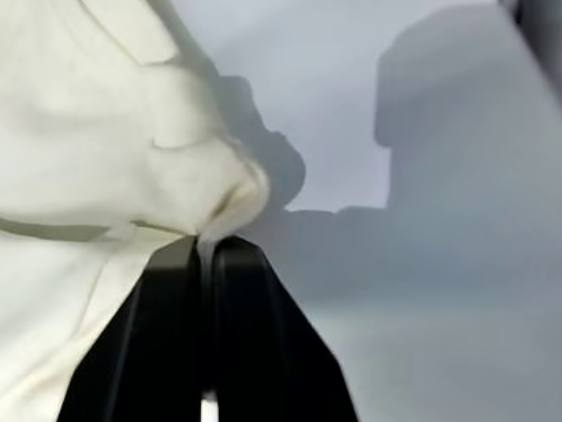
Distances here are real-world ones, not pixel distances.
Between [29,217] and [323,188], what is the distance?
0.348ft

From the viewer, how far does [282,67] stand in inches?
4.67

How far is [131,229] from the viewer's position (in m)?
0.108

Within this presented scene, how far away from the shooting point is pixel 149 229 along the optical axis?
0.105 metres

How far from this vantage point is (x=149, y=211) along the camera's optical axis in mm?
106

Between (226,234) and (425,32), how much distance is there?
7.4 centimetres

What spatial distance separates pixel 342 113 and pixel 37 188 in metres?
0.108

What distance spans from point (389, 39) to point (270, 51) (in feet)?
0.104

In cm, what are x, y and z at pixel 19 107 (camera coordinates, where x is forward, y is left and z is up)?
(15.4, 10.1, 4.0)

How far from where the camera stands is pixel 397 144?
0.352 feet

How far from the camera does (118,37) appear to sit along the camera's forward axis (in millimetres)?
128

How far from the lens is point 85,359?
0.061 m

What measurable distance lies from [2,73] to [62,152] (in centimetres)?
5.3

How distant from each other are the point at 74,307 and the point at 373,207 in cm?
8.7

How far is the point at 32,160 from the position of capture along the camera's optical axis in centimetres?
14.6

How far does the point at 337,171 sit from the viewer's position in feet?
0.356

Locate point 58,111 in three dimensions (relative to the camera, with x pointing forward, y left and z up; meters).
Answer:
(0.145, 0.081, 0.036)

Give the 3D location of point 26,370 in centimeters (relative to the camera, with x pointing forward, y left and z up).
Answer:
(11.7, 7.8, -4.9)
